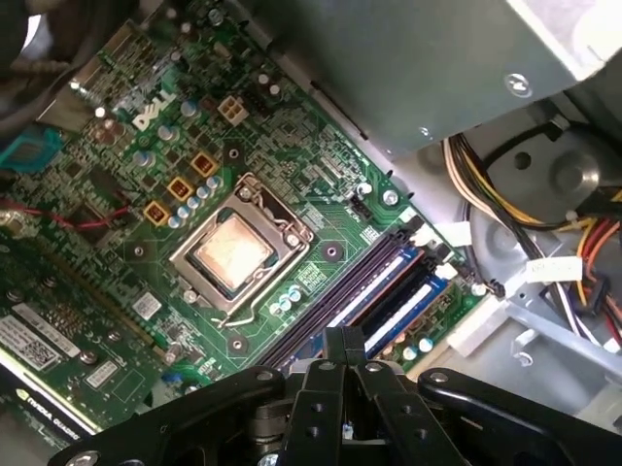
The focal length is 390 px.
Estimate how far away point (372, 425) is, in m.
0.10
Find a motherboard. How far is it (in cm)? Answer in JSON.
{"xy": [206, 225], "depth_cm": 20.5}
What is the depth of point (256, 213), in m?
0.20
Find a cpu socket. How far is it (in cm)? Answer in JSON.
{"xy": [251, 242], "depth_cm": 20.6}
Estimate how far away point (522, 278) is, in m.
0.22
